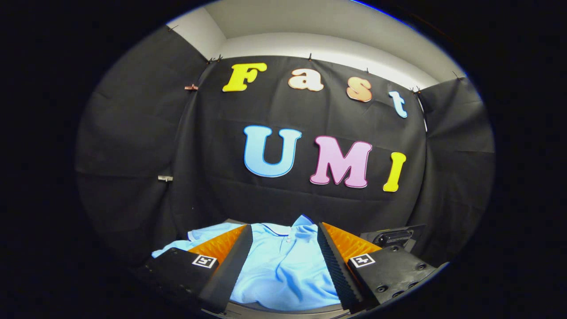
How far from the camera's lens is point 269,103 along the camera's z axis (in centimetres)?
88.5

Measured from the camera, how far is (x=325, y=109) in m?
0.877

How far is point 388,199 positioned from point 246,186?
1.005 meters

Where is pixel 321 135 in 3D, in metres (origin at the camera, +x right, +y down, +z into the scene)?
(0.213, -0.212, 0.873)

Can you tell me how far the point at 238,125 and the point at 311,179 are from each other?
0.614 m

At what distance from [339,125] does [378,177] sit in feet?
1.585

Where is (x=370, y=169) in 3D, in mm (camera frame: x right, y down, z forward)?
(550, 34, 856)

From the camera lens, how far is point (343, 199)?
0.857 meters

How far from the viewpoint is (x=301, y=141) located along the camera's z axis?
2.874ft

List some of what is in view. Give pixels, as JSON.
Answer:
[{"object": "light blue polo shirt", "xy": [283, 270]}]

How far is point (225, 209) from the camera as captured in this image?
903 millimetres

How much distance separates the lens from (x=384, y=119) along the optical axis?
865 mm

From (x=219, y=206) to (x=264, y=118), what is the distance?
29.94 inches

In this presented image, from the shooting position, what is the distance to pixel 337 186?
86.2 centimetres

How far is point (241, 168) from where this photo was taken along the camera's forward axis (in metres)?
0.890
